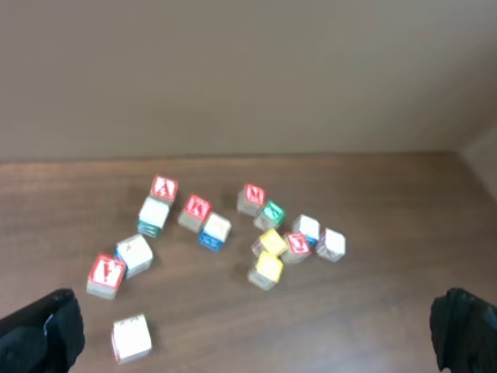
Input: Without any mirroring error, which side of the gripper does the red-lettered block at 108,268 show up on in the camera image, left or right?
[A] left
[B] right
Output: [A]
Input: To approach the red-lettered block at 108,268 from its side facing away from the gripper, should you come in from the right or left, in the camera's view?
[A] left
[B] right
Output: [A]
Input: Going to the small pale wooden cube at 129,336 and then back again, does the gripper move leftward first, in the camera's view?
[A] yes
[B] no
Output: [A]
